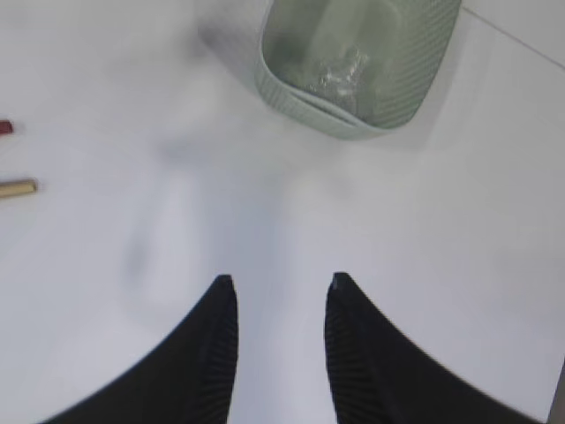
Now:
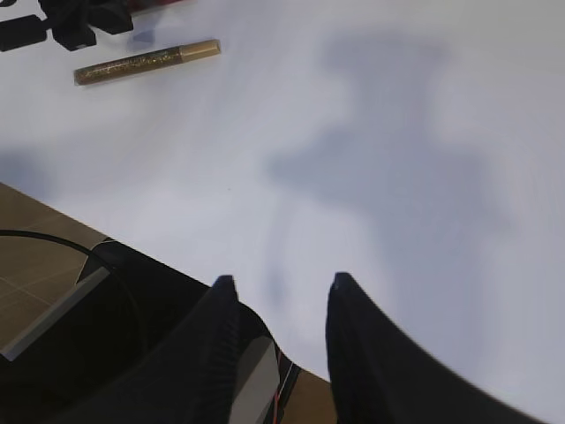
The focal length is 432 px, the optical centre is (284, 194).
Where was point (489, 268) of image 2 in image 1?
[288, 391]
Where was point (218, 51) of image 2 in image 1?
[34, 191]
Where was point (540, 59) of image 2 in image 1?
[327, 209]
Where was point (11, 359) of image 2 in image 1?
out of view
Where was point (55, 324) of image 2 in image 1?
out of view
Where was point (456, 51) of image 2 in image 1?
[264, 200]
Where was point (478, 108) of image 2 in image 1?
[281, 249]
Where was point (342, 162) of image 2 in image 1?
[161, 301]
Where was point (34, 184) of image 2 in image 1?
out of view
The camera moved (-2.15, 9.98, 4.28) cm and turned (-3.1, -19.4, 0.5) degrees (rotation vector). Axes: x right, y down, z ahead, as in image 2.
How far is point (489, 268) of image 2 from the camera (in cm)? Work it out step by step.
In image 1: (288, 391)
Lens distortion: small
Corrected for the turn = (288, 391) rotated by (3.1, 19.4, -0.5) degrees = (440, 374)
Disparity in y = 374 - 268 = 106 px
Pixels from centre = 374 - 194 = 180 px
Depth = (focal length · move down - pixels from centre · move ahead) / disparity = (432 · 9.98 - 180 · 4.28) / 106 = (4311.36 - 770.4) / 106 = 3540.96 / 106 = 33.4 cm
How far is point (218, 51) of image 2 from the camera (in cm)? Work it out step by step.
In image 1: (34, 191)
Lens distortion: small
Corrected for the turn = (34, 191) rotated by (3.1, 19.4, -0.5) degrees = (202, 170)
Disparity in y = 170 - 51 = 119 px
Pixels from centre = 170 - 194 = -24 px
Depth = (focal length · move down - pixels from centre · move ahead) / disparity = (432 · 9.98 - (-24) · 4.28) / 119 = (4311.36 - (-102.72)) / 119 = 4414.08 / 119 = 37.1 cm
